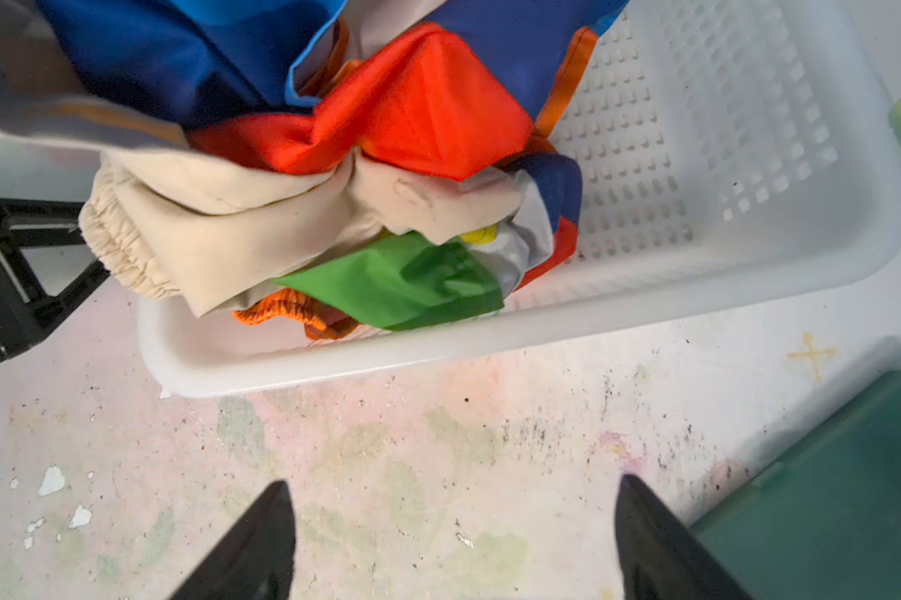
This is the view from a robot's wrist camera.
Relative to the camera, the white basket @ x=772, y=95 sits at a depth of 9.2 inches.
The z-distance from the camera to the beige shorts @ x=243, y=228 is 6.7 inches.
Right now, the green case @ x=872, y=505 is 10.7 inches from the gripper tips.
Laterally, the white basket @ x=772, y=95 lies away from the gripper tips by 6.7 inches right.
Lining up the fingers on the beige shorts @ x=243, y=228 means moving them 2.9 inches left and 0.5 inches up.
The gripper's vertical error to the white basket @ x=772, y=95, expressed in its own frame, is 1.6 inches up.
